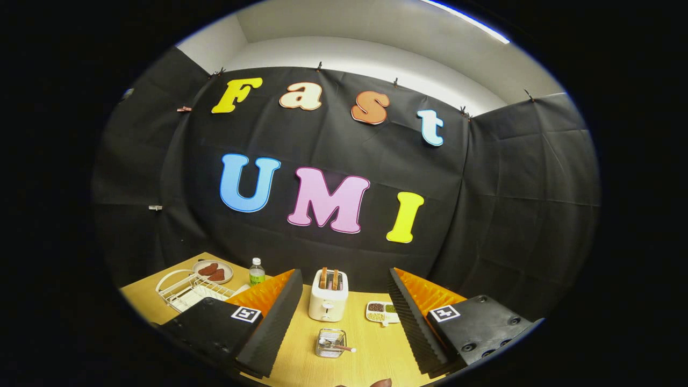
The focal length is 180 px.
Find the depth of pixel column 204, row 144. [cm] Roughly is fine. Roughly 69 cm from the viewpoint.
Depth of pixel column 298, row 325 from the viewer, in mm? Around 409 mm.
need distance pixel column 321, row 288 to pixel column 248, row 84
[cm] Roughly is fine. Close to 128 cm.
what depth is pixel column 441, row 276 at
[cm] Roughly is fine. Depth: 86 cm.
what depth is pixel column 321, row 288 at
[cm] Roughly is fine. Around 48 cm.
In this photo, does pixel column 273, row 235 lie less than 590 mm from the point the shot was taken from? no
